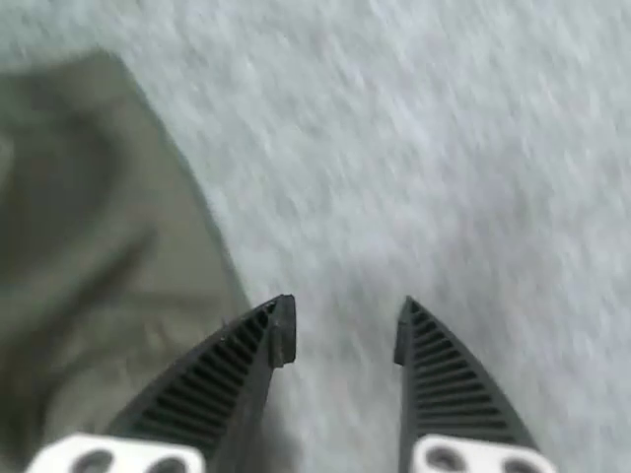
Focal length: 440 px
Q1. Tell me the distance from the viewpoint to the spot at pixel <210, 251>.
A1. ~6.7 inches.

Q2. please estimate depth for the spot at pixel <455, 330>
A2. ~7.7 inches.

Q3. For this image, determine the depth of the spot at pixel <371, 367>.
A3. ~7.4 inches.

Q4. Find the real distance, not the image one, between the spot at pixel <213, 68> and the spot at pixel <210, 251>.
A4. ~2.7 inches.

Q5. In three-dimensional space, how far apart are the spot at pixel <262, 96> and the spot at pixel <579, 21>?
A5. ~5.9 inches.

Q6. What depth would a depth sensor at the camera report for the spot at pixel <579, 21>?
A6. ~7.9 inches.

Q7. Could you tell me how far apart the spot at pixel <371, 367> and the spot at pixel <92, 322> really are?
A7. ~4.3 inches.

